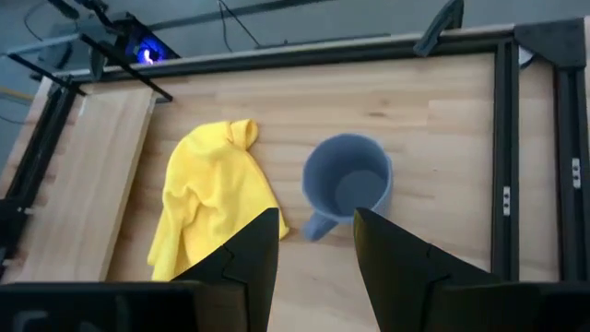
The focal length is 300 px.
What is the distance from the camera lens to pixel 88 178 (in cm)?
52.1

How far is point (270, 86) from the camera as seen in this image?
484 millimetres

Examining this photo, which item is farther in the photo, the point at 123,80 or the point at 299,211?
the point at 123,80

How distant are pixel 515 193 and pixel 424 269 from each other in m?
0.31

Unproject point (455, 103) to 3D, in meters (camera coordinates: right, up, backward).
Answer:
(0.194, 0.078, -0.359)

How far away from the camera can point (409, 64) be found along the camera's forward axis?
400 mm

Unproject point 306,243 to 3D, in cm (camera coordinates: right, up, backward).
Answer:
(1.4, -9.4, -37.3)

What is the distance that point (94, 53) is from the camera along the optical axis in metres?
0.65

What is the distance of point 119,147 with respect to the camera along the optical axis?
0.51 metres

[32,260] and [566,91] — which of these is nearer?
[566,91]

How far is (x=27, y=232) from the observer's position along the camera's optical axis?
612 mm

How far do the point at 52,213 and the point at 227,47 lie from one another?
1433mm

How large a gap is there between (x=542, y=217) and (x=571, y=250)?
0.04 metres

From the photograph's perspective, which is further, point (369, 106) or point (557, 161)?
point (369, 106)

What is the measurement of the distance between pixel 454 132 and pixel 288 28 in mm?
1466

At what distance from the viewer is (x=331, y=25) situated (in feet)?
4.92

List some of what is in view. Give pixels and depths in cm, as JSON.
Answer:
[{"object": "shelf", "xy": [88, 175], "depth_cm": 52.3}, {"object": "crumpled yellow cloth", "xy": [212, 199], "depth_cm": 41.6}]

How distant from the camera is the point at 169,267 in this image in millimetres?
407
